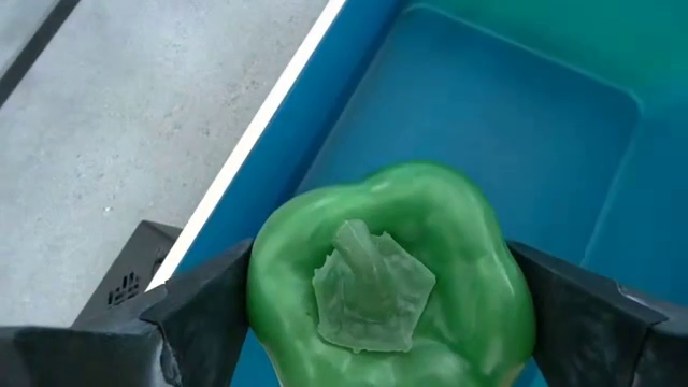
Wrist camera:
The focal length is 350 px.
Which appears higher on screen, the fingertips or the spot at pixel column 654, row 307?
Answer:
The fingertips.
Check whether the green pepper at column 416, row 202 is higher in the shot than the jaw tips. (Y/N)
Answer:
Y.
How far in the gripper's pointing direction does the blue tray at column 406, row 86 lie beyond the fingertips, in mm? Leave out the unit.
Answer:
136
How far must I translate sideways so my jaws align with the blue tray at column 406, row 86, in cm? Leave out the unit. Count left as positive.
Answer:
-2.7
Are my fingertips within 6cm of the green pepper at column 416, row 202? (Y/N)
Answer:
Y.
